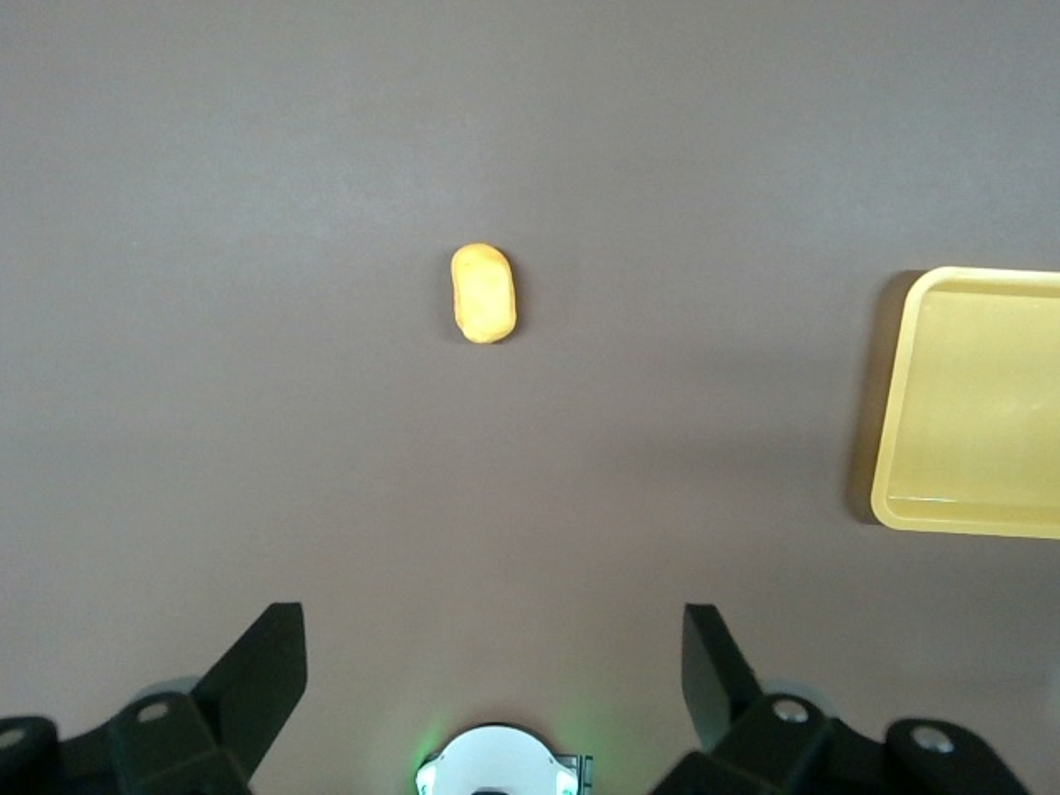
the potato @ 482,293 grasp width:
6 cm
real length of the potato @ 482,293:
9 cm
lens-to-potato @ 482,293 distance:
57 cm
